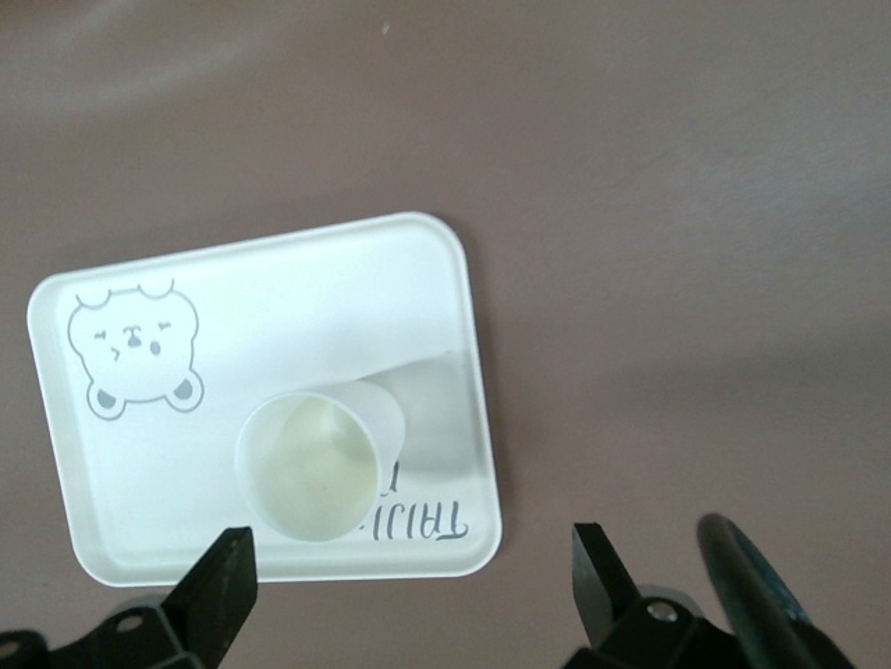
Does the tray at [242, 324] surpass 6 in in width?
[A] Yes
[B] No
[A] Yes
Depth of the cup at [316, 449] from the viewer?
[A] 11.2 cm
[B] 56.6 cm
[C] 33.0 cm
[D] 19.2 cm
[C] 33.0 cm
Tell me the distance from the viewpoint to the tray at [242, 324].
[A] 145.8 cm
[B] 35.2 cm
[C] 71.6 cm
[B] 35.2 cm
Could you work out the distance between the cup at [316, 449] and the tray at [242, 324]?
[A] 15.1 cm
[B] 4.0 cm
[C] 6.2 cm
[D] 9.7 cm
[D] 9.7 cm
